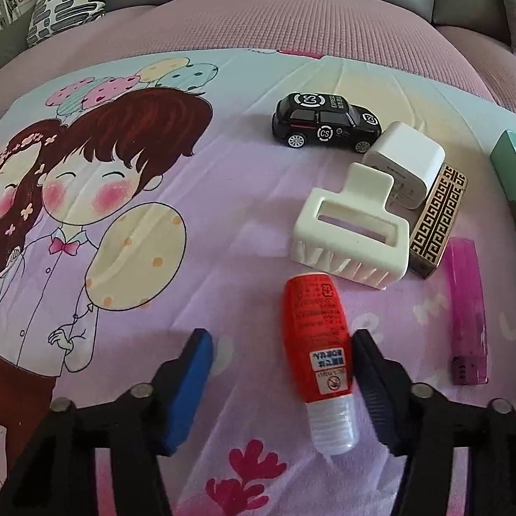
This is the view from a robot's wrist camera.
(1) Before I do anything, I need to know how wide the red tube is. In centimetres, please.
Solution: 2.4
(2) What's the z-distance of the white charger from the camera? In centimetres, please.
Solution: 14.4
